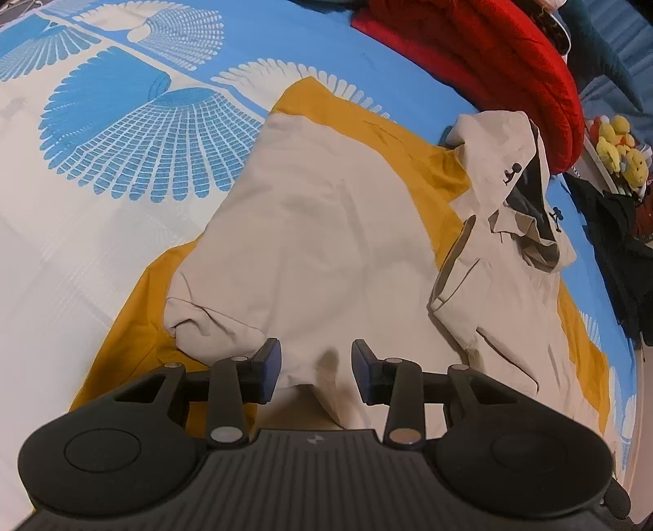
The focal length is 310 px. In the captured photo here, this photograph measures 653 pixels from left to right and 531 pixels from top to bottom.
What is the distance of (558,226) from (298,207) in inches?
15.59

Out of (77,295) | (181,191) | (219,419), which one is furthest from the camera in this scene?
(181,191)

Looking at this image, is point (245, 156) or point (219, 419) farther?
point (245, 156)

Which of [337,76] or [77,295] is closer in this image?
[77,295]

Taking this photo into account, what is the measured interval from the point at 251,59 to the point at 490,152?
0.320 metres

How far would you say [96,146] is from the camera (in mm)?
189

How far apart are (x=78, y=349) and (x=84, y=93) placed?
24.5 cm

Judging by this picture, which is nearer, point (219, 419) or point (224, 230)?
point (219, 419)

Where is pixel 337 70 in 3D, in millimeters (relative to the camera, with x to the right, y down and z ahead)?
(28, -279, 357)

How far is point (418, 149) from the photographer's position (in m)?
0.322

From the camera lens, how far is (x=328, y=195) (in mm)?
199

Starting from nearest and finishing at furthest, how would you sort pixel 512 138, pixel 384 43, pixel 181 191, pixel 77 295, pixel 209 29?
pixel 77 295 → pixel 181 191 → pixel 209 29 → pixel 512 138 → pixel 384 43

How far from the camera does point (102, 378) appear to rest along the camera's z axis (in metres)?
0.128

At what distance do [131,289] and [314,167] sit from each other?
0.148m

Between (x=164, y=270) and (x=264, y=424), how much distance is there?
0.365 ft

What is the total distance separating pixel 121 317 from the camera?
14.8cm

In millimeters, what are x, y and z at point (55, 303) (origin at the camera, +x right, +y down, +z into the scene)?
(-171, 21, 144)

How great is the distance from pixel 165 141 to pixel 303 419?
9.24 inches

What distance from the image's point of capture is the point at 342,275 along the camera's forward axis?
0.193 m

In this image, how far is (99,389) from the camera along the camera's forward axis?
12.5 centimetres

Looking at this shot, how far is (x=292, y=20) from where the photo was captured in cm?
37.9

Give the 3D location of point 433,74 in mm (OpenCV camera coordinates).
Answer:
(235, -400, 490)

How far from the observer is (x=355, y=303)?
0.639 ft
